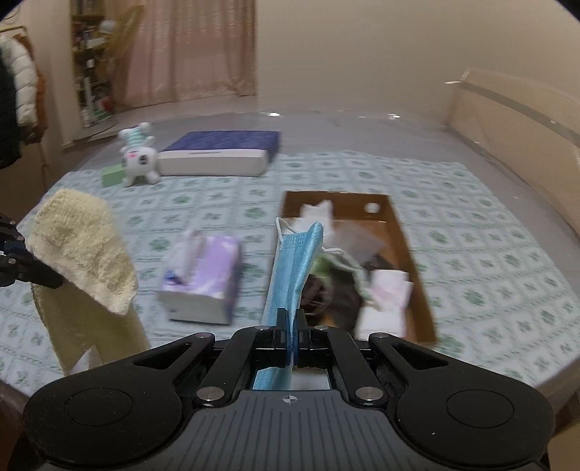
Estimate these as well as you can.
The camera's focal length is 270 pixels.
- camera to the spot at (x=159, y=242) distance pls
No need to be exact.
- 21 inches
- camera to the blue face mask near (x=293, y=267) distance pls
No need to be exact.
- 7 inches
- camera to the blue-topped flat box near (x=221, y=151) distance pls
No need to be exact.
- 29 inches
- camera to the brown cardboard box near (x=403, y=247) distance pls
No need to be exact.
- 17 inches
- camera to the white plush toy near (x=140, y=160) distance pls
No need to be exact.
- 27 inches
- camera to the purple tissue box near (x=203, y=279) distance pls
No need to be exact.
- 14 inches
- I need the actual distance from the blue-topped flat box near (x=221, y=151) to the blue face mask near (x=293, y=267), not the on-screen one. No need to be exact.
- 27 inches
